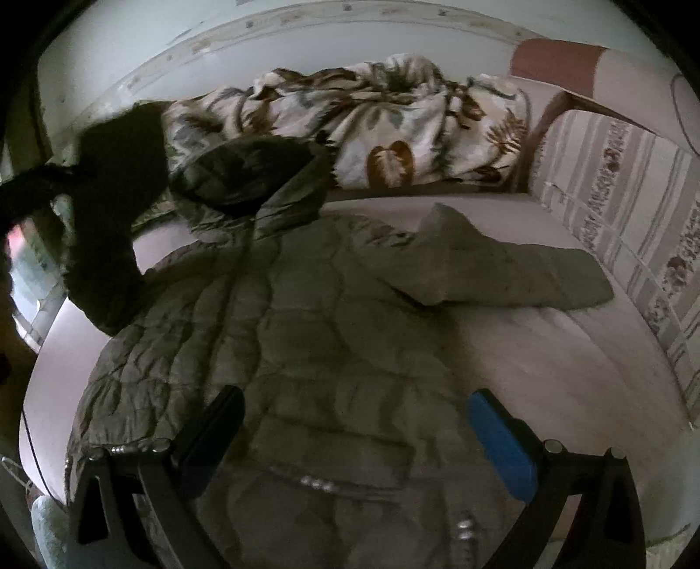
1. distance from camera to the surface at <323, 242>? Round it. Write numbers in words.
forty-two centimetres
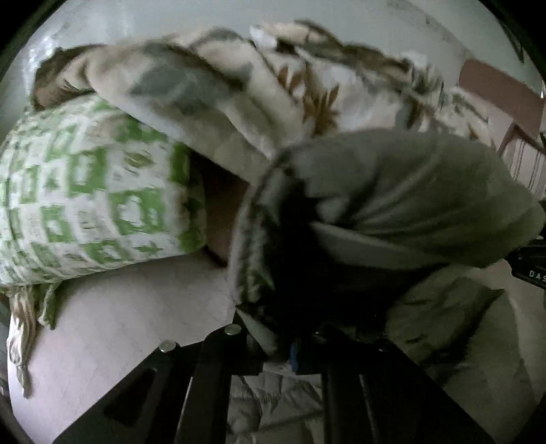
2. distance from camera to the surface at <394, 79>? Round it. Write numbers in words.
twenty-seven centimetres
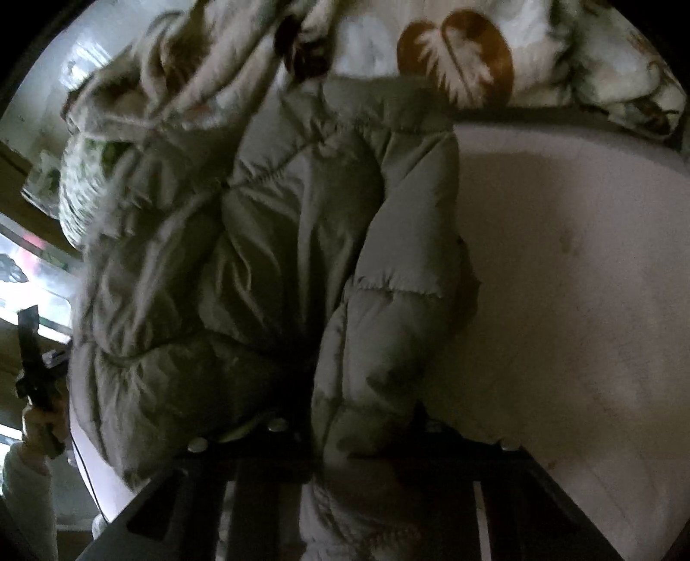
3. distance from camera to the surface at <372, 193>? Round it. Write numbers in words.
ten centimetres
